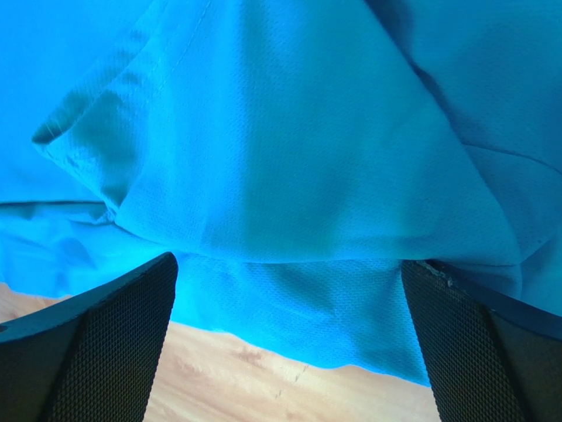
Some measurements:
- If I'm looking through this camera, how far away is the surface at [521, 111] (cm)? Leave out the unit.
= 11.0
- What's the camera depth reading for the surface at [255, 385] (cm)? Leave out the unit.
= 24.7
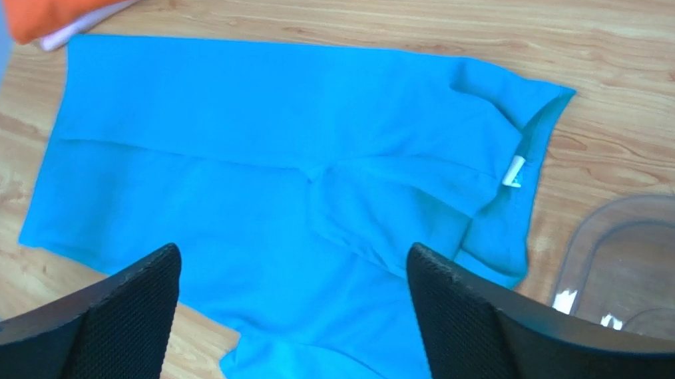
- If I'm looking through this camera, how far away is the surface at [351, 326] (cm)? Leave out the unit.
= 38.6
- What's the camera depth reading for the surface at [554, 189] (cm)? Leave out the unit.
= 35.6
